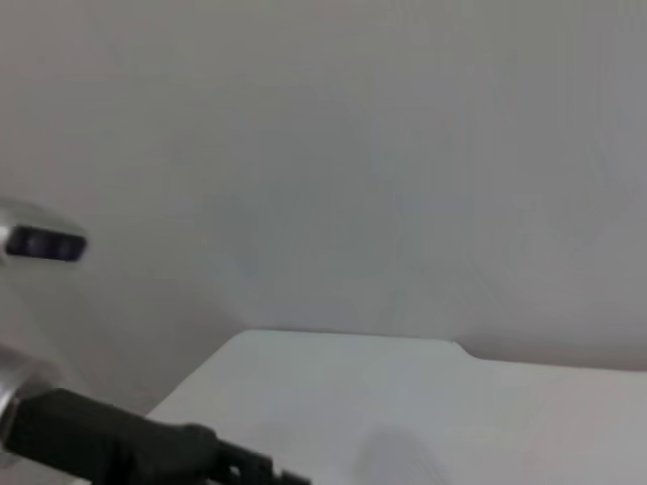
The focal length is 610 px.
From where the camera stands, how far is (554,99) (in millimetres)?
400

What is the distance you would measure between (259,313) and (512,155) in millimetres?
411

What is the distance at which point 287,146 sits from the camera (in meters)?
0.556

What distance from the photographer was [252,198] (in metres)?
0.631

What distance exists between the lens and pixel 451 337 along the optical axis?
590 millimetres

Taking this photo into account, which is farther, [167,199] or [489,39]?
[167,199]

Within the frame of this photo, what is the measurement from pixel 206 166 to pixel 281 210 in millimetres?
95

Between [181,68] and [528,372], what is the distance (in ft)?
1.347

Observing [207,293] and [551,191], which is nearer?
[551,191]

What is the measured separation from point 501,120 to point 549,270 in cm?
13.0

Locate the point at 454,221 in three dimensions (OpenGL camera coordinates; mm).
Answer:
(102, 18, -503)

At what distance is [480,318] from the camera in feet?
1.810

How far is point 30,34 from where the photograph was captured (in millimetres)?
678

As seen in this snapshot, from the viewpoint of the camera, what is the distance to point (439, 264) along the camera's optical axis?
54.0cm

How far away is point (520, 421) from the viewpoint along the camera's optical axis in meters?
0.467

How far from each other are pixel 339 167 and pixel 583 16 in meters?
0.235

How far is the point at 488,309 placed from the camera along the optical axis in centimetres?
54.0

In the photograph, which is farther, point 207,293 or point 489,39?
point 207,293

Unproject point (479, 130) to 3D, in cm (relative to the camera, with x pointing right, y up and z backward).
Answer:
(10.7, 8.1, -44.2)

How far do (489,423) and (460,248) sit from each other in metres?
0.142

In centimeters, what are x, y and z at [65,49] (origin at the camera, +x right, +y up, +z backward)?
(-28.2, 20.8, -65.8)
